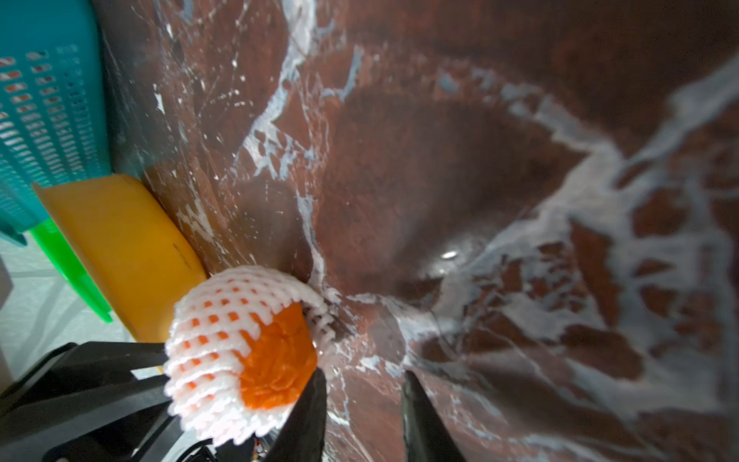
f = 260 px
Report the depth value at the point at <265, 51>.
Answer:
Looks like 8.2 cm.
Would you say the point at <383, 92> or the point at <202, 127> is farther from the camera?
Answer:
The point at <202, 127> is deeper.
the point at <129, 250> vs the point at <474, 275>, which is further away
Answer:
Farther: the point at <129, 250>
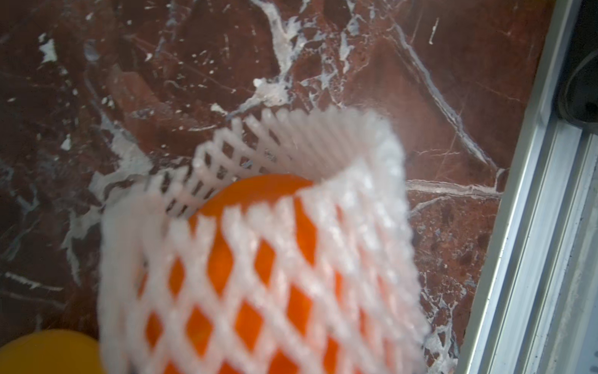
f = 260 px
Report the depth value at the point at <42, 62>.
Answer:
Looks like 13.0 cm.
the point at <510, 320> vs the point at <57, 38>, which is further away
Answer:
Farther: the point at <510, 320>
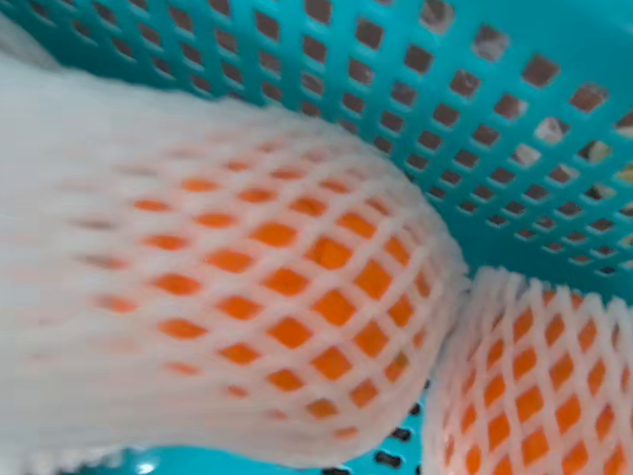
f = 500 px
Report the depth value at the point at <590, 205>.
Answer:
Looks like 11.7 cm.
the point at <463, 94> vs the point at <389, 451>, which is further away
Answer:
Farther: the point at <389, 451>
